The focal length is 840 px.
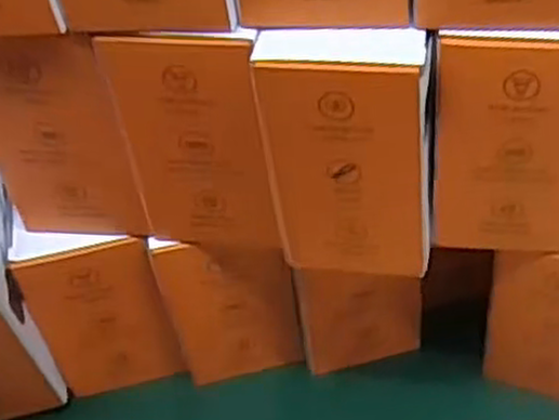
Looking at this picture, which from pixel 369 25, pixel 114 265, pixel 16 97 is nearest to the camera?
pixel 369 25

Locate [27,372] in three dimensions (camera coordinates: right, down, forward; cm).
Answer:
(-12.4, 8.1, 42.8)

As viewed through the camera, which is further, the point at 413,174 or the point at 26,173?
the point at 26,173

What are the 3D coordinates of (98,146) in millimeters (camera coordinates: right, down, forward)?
(-76, -27, 365)

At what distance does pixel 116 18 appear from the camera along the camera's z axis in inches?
12.37

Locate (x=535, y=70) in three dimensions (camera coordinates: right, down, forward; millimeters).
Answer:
(93, -51, 300)

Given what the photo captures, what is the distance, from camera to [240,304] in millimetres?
430

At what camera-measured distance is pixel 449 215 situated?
361 mm

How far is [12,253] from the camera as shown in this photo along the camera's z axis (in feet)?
1.327

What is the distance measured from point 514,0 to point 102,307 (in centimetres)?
25.0

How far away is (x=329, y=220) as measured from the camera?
0.351m

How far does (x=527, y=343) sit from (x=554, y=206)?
0.096 metres

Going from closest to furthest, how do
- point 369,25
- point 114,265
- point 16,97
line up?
point 369,25 < point 16,97 < point 114,265

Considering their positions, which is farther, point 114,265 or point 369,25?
point 114,265

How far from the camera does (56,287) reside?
0.414 meters

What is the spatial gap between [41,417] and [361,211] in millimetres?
229

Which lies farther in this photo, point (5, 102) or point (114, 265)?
point (114, 265)

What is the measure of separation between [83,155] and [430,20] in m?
0.162

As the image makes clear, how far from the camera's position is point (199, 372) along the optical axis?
0.463m

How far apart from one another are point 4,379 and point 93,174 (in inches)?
4.70

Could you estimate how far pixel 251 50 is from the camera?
0.309m

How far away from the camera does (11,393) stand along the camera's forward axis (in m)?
0.430

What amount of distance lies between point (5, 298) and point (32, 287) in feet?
0.073
